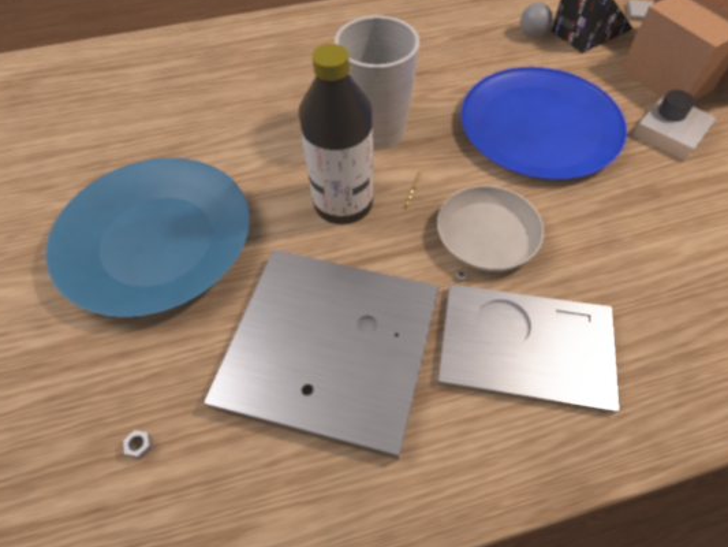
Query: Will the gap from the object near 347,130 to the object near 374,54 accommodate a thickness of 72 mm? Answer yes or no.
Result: no
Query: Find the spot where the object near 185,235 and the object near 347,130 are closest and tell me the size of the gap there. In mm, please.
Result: 67
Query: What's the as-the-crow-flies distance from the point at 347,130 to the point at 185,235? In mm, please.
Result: 215
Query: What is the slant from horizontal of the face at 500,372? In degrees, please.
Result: 0
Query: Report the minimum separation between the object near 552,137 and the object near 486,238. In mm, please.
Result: 34
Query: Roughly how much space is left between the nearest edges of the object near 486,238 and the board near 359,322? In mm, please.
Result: 36
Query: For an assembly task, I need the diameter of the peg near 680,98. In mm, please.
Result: 33
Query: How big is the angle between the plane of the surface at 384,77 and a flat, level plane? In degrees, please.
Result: 87
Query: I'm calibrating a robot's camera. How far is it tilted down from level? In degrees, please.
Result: 57
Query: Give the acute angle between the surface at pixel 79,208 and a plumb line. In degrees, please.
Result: 66
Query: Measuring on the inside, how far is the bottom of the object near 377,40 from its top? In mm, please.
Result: 113
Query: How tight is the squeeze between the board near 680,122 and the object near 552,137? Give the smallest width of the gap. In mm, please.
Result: 13
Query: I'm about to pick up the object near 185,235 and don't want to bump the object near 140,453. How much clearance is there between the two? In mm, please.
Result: 103
